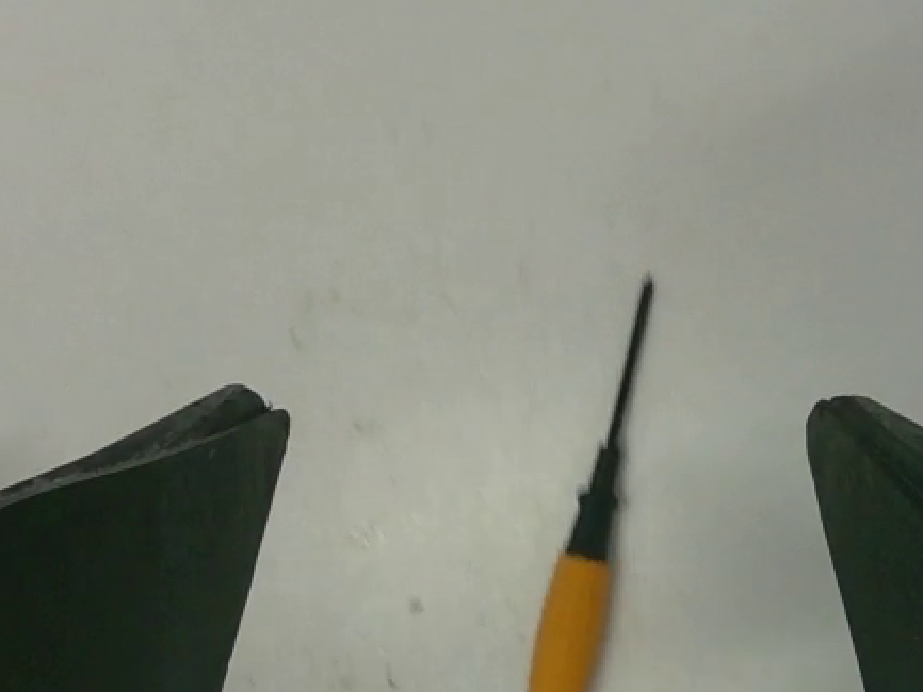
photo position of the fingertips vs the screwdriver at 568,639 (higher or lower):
higher
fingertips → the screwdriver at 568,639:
20.8 cm
